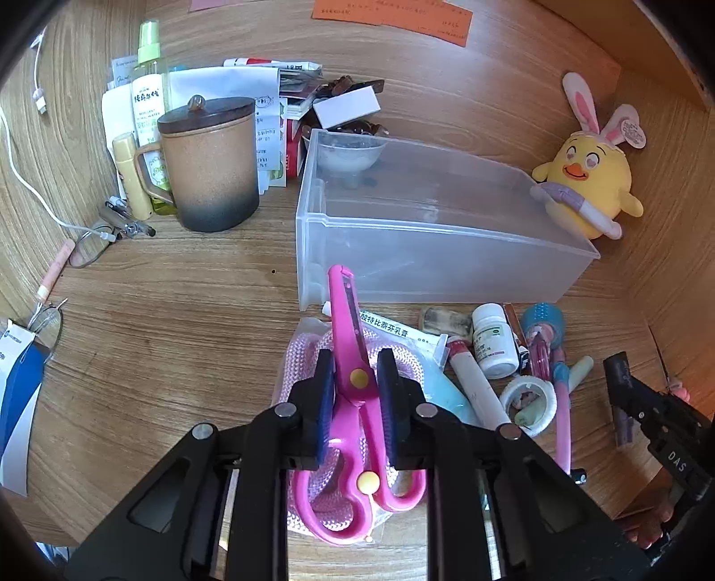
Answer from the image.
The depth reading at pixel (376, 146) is 254 millimetres.
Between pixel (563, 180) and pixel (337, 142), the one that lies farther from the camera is pixel (563, 180).
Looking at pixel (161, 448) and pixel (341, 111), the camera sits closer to pixel (161, 448).
